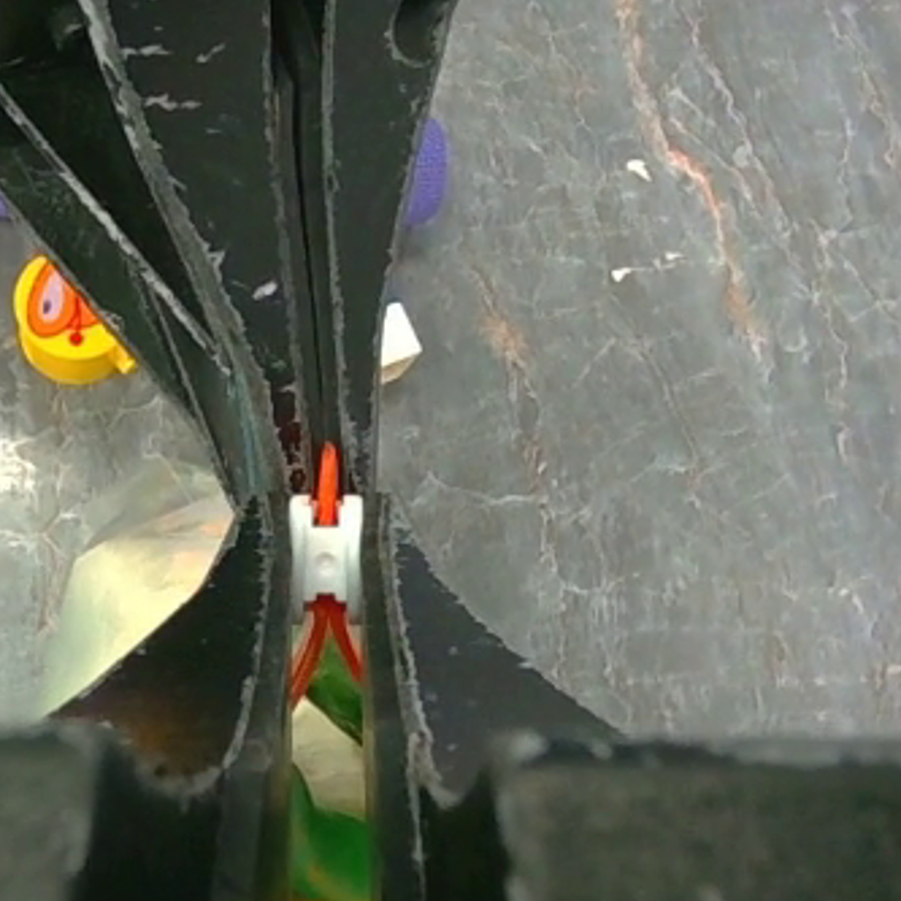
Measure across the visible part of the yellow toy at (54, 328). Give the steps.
True size ≈ 4.1 cm
Edges: (16, 283), (98, 380)
Size in pixels = sqrt((98 - 16)^2 + (380 - 283)^2) = 127 px
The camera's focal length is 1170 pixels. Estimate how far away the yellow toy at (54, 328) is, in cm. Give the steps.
Depth = focal length * true size / size in pixels = 1170 * 4.1 / 127 = 37.8 cm
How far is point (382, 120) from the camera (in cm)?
12.9
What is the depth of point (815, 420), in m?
0.45
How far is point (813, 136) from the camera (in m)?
0.49
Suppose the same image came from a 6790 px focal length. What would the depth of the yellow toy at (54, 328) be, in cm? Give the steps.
Depth = focal length * true size / size in pixels = 6790 * 4.1 / 127 = 219.2 cm
